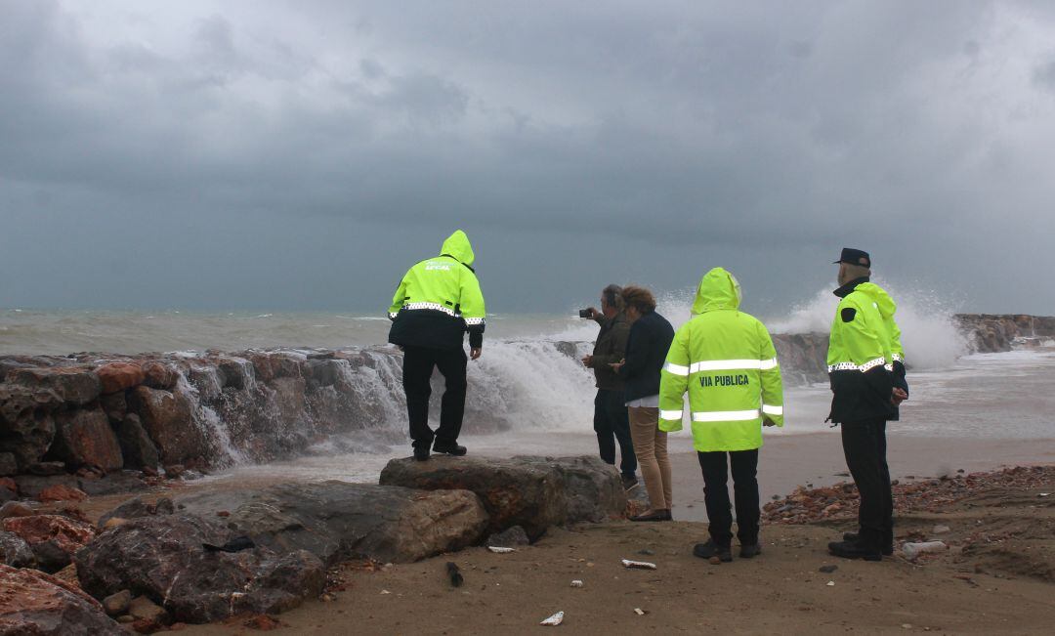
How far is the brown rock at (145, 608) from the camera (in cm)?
423.4
